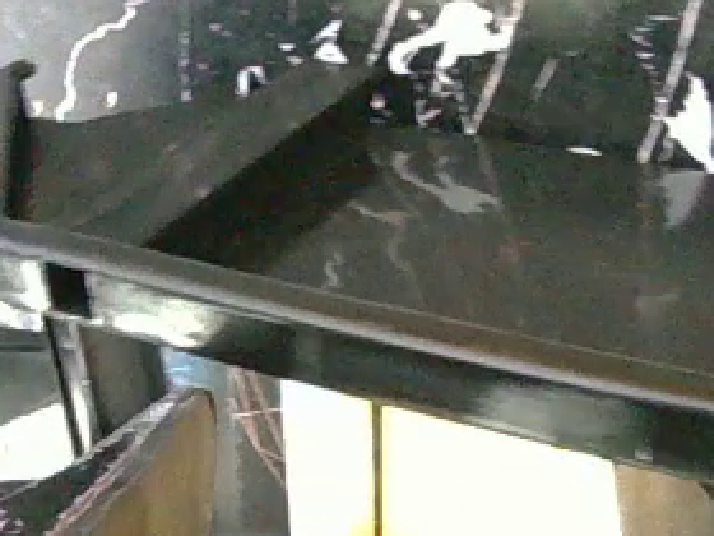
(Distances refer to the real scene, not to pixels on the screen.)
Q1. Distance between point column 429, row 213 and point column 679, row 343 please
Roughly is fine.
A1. 4 centimeters

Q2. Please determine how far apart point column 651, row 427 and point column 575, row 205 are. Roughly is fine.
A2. 6 centimeters

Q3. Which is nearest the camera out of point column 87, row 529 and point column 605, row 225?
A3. Point column 87, row 529

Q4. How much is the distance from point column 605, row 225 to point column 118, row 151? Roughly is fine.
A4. 7 centimeters

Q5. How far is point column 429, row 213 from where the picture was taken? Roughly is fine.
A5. 14 centimeters

